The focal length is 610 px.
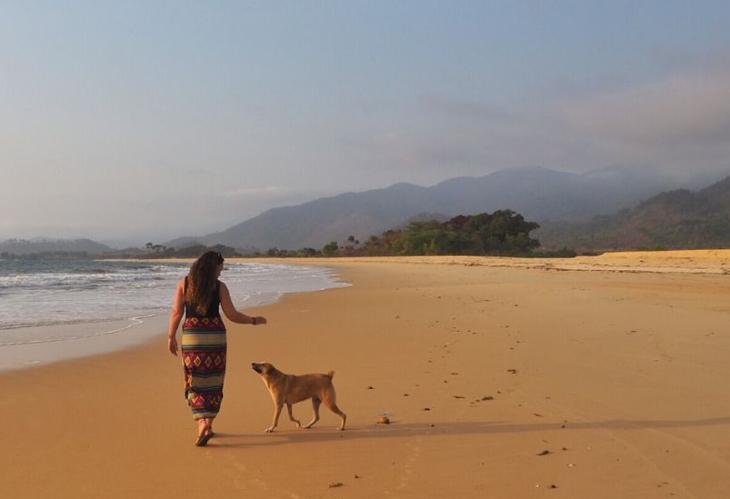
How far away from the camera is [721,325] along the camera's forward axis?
34.4 feet

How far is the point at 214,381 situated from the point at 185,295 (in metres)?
0.77

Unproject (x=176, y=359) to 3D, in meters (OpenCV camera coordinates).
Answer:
(-2.66, 1.56, 8.72)

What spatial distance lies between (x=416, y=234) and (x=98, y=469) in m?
75.4

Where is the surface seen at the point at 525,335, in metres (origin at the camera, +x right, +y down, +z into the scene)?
(2.71, 1.45, 10.16)

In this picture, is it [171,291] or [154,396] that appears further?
[171,291]

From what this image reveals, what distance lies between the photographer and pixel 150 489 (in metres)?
4.13

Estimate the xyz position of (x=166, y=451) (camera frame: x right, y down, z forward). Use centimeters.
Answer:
(-157, 160, 491)

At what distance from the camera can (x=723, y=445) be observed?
4.67m

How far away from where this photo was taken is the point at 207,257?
525 centimetres

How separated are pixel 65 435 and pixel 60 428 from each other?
251mm

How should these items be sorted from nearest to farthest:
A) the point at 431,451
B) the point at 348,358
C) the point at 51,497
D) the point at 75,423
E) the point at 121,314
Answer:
the point at 51,497, the point at 431,451, the point at 75,423, the point at 348,358, the point at 121,314

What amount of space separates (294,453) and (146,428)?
1532mm

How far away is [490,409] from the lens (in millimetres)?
5910

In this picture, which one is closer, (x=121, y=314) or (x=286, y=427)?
(x=286, y=427)

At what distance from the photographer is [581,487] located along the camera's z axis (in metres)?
3.95

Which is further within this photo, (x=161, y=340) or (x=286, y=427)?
(x=161, y=340)

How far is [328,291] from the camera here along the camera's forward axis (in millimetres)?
23256

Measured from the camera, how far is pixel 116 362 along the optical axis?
28.5 feet

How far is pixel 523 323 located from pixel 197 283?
26.2 feet

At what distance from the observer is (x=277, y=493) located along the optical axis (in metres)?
4.04

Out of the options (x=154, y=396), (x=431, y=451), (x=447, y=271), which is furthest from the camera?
(x=447, y=271)

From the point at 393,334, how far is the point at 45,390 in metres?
5.77
